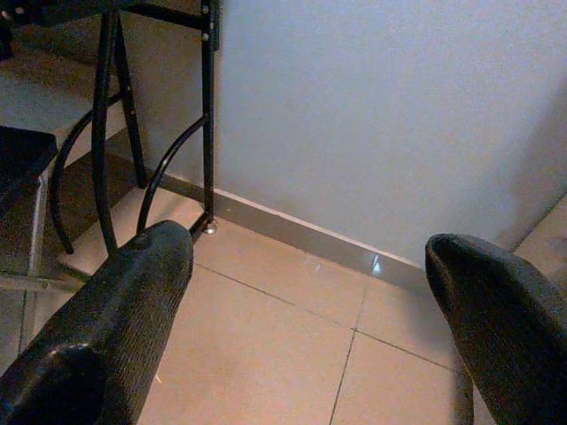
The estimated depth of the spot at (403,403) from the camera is 742 millimetres.
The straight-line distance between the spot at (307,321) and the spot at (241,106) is 518 millimetres.
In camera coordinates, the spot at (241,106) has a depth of 804 millimetres.
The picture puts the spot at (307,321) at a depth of 843 millimetres.
